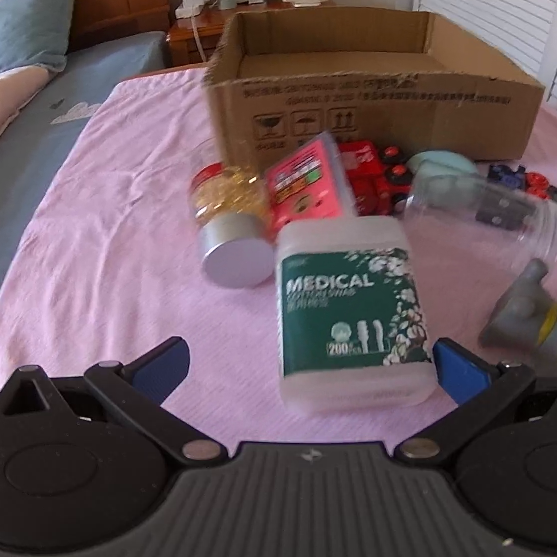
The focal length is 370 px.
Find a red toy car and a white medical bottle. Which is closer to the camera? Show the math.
Red toy car: at (380, 179), depth ≈ 22.6 cm
White medical bottle: at (355, 346), depth ≈ 13.4 cm
Depths: 13.4 < 22.6
Answer: white medical bottle
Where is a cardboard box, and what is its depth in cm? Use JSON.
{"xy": [404, 78], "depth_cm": 21.7}
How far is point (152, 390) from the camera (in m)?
0.105
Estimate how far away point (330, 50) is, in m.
0.419
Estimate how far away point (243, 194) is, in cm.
21.0
